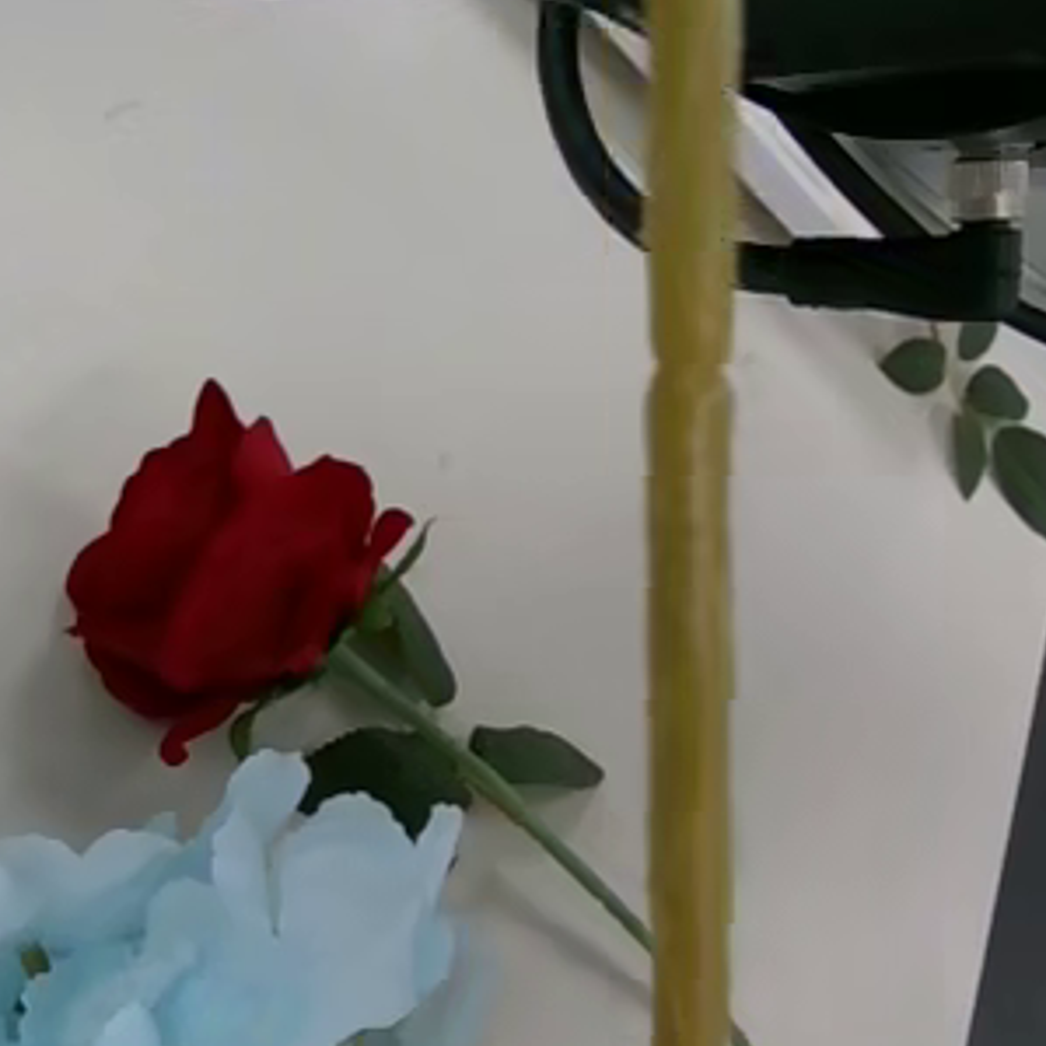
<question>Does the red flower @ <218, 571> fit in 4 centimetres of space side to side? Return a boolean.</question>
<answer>False</answer>
